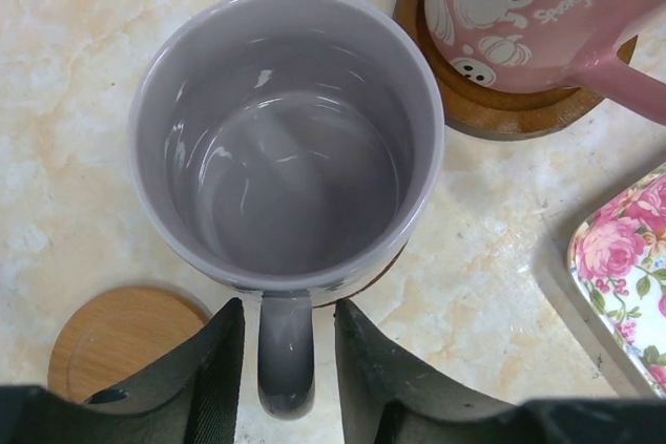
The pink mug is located 12.7 cm from the end effector's fingertips.
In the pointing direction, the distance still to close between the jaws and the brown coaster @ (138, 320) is 3.5 cm.
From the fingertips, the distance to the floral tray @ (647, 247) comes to 17.5 cm.
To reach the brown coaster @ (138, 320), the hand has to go left.
